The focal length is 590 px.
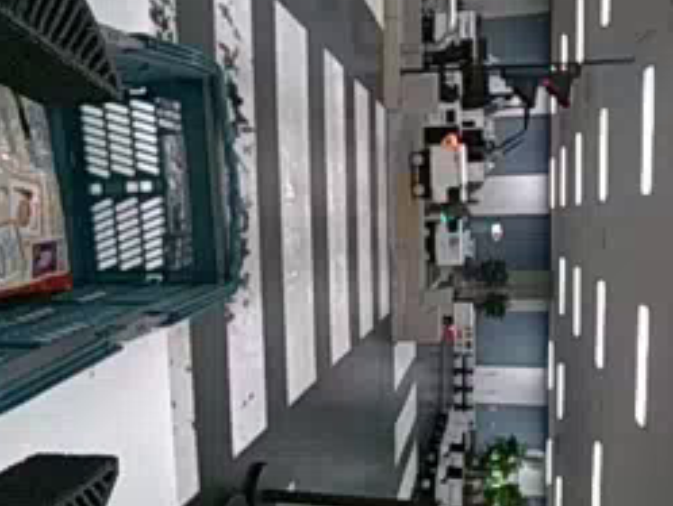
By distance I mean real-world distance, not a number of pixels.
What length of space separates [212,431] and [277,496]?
0.653m

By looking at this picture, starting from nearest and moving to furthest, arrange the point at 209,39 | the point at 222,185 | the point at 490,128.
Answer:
the point at 222,185, the point at 209,39, the point at 490,128

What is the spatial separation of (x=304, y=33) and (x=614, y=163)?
208.17 inches

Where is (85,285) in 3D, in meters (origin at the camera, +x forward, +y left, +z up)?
(0.566, 0.242, -0.032)

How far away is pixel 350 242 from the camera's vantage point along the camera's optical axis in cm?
481.7

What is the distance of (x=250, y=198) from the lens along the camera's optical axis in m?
2.845

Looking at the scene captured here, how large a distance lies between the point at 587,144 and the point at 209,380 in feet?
27.790

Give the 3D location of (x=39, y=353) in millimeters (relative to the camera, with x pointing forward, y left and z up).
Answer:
(327, 167, -56)

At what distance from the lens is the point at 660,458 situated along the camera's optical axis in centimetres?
523.5

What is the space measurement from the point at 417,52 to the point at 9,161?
6882 mm

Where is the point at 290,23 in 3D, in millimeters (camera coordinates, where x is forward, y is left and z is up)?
(3453, 265, 1331)

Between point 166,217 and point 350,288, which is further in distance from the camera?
point 350,288

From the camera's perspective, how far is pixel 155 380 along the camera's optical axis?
68.3 centimetres

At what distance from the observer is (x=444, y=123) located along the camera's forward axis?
29.829 ft

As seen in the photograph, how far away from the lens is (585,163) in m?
9.462

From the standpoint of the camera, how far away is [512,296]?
13.579 m

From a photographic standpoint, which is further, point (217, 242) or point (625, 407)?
point (625, 407)

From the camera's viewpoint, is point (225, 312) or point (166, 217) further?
point (225, 312)

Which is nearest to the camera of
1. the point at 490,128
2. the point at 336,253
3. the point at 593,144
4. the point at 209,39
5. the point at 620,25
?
the point at 209,39

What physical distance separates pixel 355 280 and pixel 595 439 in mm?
5307

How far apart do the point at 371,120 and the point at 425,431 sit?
6136 mm

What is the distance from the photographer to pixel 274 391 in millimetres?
3128

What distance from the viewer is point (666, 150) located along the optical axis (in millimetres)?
5341
